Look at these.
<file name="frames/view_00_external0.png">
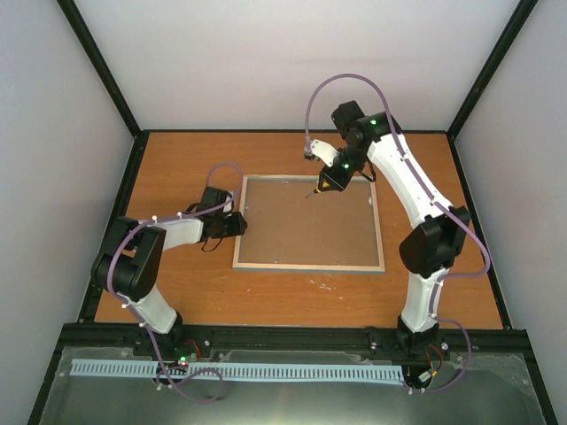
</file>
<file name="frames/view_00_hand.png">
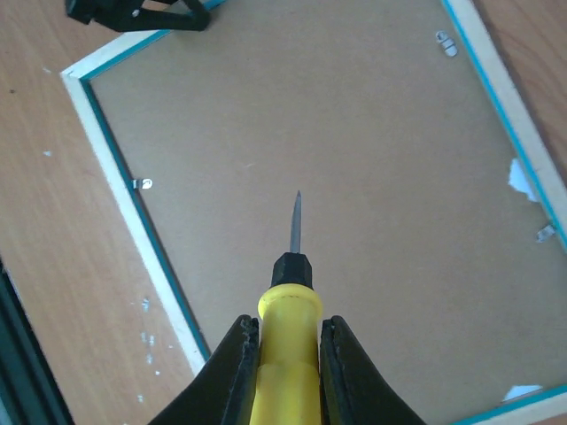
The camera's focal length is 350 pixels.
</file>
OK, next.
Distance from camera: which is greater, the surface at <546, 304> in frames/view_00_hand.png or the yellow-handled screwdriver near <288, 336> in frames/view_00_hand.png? Of the surface at <546, 304> in frames/view_00_hand.png and the yellow-handled screwdriver near <288, 336> in frames/view_00_hand.png, the more distant from the viewpoint is the surface at <546, 304> in frames/view_00_hand.png.
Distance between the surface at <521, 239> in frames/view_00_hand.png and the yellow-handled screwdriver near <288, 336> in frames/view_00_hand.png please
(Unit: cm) In the real scene, the surface at <521, 239> in frames/view_00_hand.png and the yellow-handled screwdriver near <288, 336> in frames/view_00_hand.png are separated by 27.5 cm, point to point.
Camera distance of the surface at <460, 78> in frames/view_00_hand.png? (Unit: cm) The surface at <460, 78> in frames/view_00_hand.png is at a depth of 27.7 cm.
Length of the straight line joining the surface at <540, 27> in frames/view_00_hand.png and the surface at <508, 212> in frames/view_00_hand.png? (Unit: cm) Measured point to point, the surface at <540, 27> in frames/view_00_hand.png and the surface at <508, 212> in frames/view_00_hand.png are 14.9 cm apart.
